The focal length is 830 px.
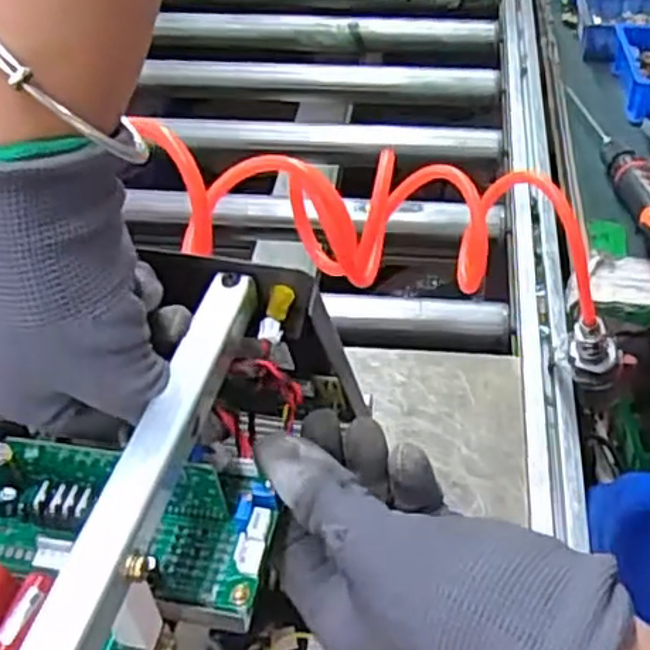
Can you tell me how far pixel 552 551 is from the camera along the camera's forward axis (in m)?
0.285

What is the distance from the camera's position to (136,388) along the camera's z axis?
0.285m

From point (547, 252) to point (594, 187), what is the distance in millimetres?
118

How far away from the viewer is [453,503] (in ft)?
1.964

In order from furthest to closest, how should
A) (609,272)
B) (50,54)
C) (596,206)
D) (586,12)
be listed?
1. (586,12)
2. (596,206)
3. (609,272)
4. (50,54)

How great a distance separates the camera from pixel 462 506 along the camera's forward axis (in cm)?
59.4

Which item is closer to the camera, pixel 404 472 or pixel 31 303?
pixel 31 303

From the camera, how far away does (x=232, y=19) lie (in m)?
1.223

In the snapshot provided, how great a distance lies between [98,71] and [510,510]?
0.446m

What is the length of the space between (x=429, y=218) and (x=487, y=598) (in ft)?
2.053

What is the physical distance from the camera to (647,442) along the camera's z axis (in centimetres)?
102.3

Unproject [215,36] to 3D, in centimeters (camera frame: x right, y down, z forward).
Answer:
(-16.4, -43.6, 123.9)

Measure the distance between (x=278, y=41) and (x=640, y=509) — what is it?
978mm

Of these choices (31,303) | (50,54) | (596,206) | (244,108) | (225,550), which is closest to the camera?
(50,54)

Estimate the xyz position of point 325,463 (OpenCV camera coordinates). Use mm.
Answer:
(0, 51, 308)

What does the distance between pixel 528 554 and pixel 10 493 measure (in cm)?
19.5

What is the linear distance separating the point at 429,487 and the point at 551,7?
0.949 meters

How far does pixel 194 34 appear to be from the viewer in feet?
4.074

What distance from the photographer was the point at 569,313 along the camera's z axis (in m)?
0.712

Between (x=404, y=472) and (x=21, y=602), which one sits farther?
(x=404, y=472)

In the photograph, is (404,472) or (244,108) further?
(244,108)

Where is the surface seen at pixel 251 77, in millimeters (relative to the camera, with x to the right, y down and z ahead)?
(-99, -335, 1111)

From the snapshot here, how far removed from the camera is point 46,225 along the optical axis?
0.827ft
